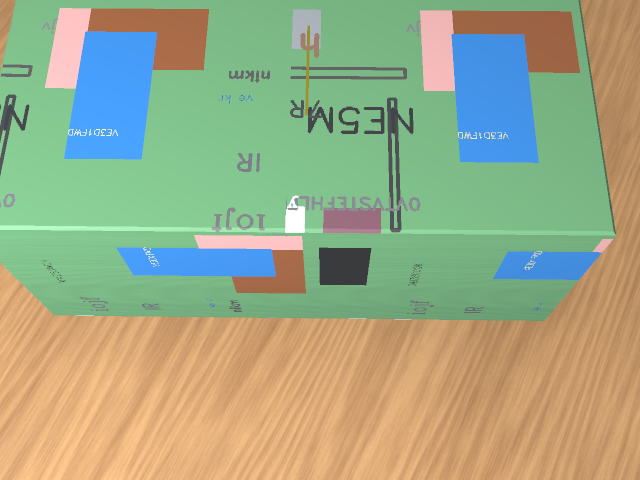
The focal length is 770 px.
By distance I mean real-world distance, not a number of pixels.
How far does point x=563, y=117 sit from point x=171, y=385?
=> 5.5 inches
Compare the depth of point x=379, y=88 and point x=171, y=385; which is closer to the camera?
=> Point x=379, y=88
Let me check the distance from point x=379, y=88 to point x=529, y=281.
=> 2.7 inches
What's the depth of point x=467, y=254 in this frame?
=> 7.8 inches
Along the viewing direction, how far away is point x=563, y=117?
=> 7.8 inches
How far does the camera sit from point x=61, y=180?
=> 7.6 inches
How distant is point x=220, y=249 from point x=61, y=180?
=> 1.7 inches
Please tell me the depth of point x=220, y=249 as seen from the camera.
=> 7.8 inches
